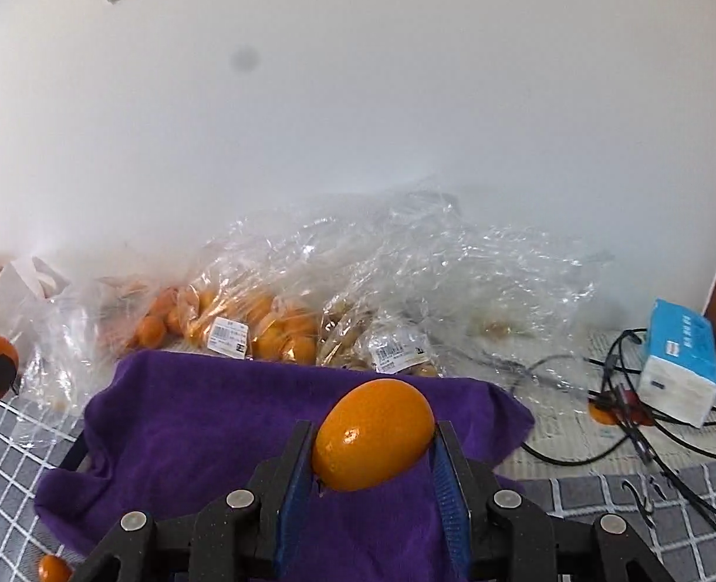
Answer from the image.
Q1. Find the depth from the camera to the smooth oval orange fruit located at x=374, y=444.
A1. approximately 9.7 cm

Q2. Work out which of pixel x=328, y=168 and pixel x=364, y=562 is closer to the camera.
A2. pixel x=364, y=562

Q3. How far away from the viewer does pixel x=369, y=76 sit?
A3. approximately 32.5 cm

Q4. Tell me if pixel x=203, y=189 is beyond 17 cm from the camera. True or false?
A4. true

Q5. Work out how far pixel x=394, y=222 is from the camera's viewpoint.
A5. approximately 36.6 cm

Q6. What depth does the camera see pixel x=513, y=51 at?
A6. approximately 28.2 cm

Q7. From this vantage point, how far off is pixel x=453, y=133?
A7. approximately 33.7 cm

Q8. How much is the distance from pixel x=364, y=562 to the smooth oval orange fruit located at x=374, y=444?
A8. approximately 14.3 cm

